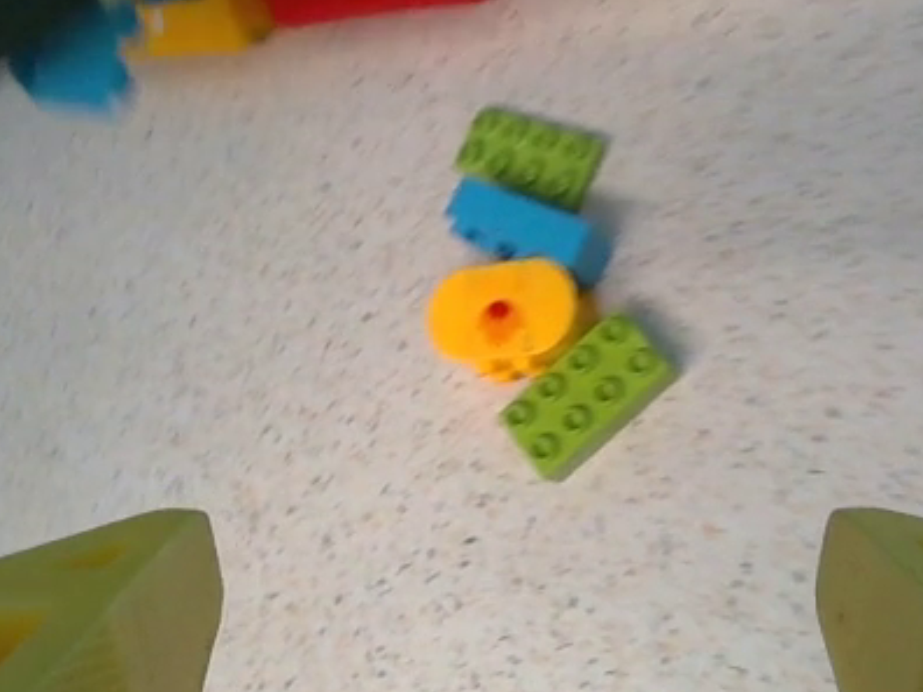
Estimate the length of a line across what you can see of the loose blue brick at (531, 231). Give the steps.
Actual size ≈ 6.9 cm
Edges: (448, 203), (607, 258)
Apparent size = √((607 - 448)² + (258 - 203)²) = 168 px
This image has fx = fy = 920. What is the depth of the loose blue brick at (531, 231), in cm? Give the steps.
Distance from the camera = focal length · actual size / apparent size = 920 · 6.9 / 168 = 37.8 cm
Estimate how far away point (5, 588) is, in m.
0.07
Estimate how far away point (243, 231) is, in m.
0.47
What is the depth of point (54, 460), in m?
0.47
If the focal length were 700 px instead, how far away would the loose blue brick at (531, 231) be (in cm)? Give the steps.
Distance from the camera = focal length · actual size / apparent size = 700 · 6.9 / 168 = 28.8 cm
